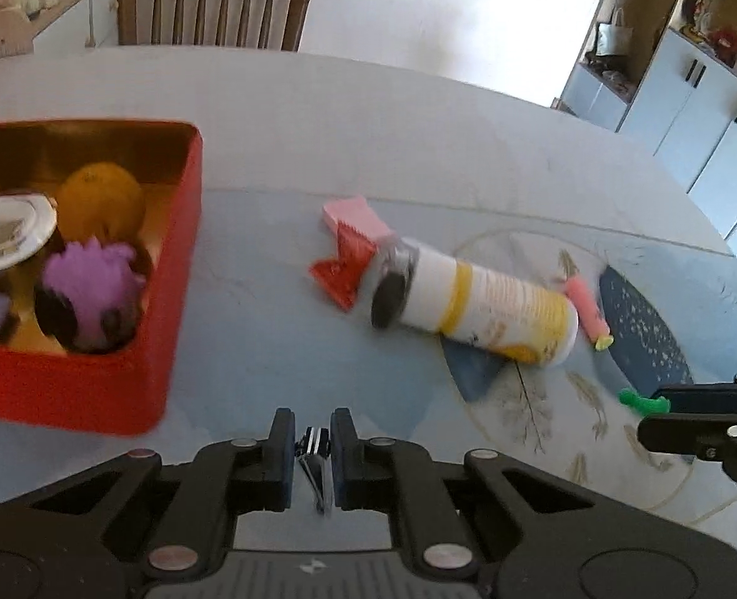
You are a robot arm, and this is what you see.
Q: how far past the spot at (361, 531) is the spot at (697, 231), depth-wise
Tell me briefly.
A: Looks like 33.8 cm.
